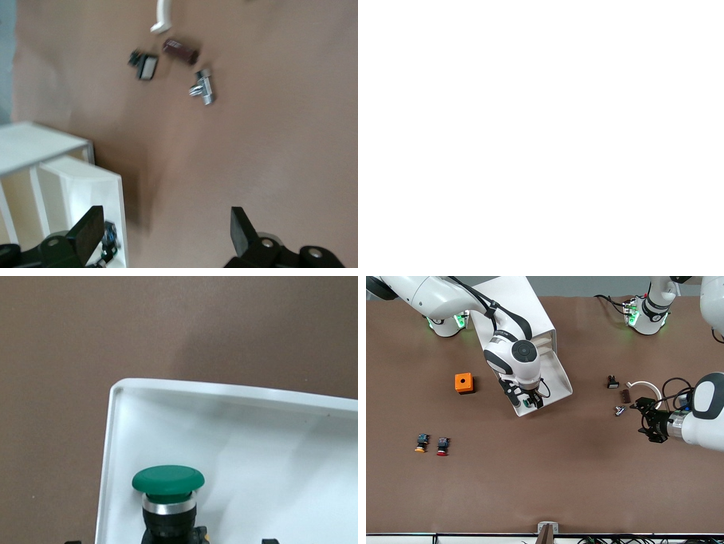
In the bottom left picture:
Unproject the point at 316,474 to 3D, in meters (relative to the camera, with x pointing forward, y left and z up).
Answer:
(0.199, -0.092, -0.043)

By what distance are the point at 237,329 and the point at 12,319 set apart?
7.25 inches

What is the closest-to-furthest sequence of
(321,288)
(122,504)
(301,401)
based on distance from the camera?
1. (301,401)
2. (122,504)
3. (321,288)

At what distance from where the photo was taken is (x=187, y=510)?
159 millimetres

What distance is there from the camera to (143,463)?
18.6cm

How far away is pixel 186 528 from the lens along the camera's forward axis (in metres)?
0.160

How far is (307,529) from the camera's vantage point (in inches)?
7.88

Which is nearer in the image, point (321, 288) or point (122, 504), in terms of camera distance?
point (122, 504)

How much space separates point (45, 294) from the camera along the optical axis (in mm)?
262

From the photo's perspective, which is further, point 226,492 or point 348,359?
point 348,359

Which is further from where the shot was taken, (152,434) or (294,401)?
(152,434)

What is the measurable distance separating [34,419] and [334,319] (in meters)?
0.267

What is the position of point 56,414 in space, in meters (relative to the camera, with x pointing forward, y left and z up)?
(0.265, 0.103, -0.004)

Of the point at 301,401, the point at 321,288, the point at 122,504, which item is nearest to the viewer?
the point at 301,401

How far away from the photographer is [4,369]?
10.39 inches

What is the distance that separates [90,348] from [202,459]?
0.138m

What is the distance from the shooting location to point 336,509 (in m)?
0.200

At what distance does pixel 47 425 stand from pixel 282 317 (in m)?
0.218

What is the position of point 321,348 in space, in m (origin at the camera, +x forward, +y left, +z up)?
(0.262, -0.122, 0.053)

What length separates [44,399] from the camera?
10.41 inches

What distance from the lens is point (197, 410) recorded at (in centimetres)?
19.2

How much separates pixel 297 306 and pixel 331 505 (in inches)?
6.43

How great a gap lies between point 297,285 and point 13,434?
0.269 metres
